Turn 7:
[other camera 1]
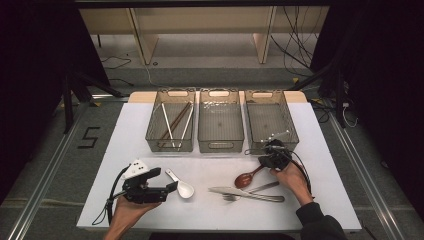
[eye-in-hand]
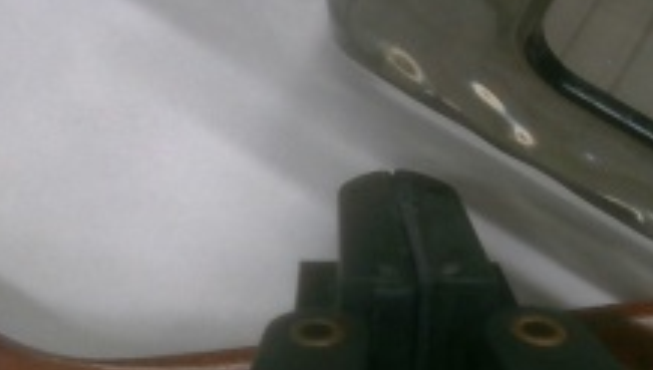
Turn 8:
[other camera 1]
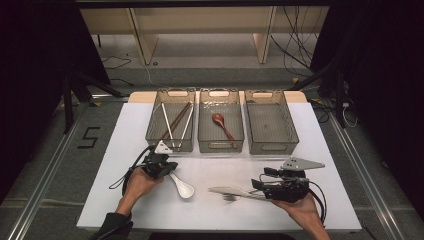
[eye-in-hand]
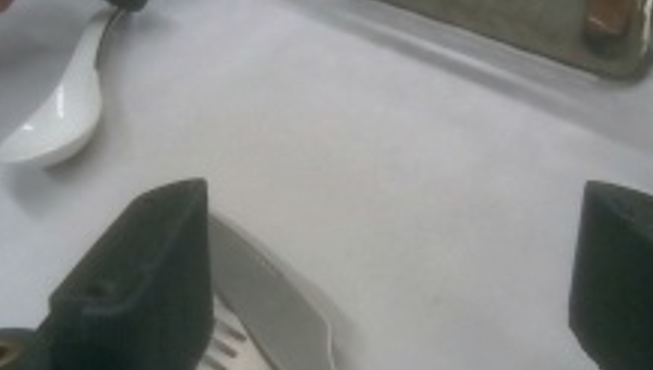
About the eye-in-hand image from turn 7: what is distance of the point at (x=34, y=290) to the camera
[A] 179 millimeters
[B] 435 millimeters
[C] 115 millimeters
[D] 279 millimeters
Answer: [C]
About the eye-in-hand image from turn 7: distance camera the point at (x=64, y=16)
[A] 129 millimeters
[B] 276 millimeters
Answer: [A]
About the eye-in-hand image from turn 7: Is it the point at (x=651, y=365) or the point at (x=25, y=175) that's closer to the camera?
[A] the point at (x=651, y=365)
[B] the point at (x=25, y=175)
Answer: [A]
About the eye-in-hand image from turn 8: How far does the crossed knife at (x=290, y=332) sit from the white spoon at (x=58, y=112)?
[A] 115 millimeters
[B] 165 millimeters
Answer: [B]
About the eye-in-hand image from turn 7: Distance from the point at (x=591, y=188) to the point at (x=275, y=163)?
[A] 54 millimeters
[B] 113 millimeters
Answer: [A]
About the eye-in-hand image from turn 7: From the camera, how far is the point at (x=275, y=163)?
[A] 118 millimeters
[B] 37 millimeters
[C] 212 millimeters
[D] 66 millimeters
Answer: [A]
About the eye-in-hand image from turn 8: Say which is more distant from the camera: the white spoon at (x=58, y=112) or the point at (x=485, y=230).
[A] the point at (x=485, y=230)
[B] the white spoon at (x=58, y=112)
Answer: [B]
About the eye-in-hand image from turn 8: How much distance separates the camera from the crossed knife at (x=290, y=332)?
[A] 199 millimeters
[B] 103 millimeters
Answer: [A]
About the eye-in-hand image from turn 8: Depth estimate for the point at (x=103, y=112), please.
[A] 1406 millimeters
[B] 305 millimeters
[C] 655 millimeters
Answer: [B]
